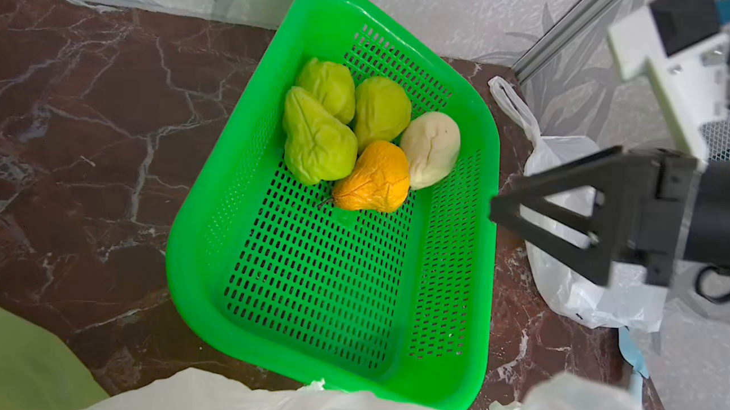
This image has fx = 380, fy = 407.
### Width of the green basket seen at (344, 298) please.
267 mm.

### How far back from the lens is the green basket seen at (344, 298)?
390 mm.

